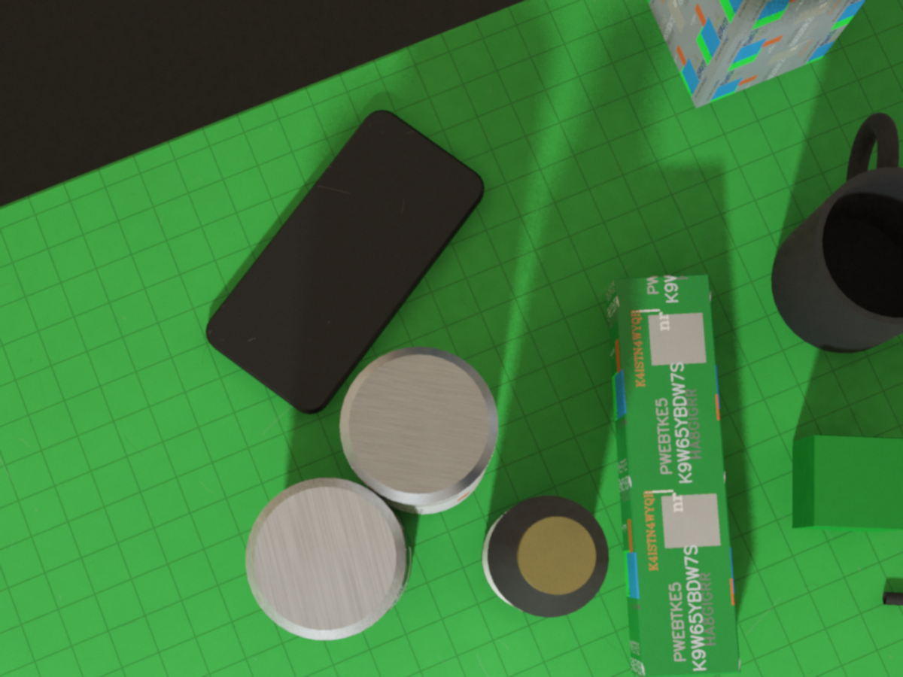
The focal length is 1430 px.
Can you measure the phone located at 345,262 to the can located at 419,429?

around 6.0 inches

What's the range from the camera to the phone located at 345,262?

around 28.3 inches

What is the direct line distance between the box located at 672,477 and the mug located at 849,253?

around 6.1 inches

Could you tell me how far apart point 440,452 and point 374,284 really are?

around 5.9 inches

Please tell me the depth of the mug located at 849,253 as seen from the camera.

around 28.6 inches

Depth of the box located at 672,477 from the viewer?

around 26.5 inches

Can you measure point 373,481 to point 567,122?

around 9.6 inches

